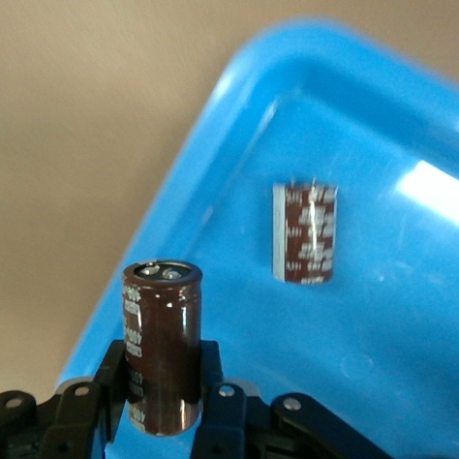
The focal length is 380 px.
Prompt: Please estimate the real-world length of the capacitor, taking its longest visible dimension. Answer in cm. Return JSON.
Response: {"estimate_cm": 7}

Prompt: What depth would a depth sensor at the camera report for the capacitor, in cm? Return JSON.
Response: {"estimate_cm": 13}

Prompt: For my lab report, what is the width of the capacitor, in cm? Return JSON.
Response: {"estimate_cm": 3}

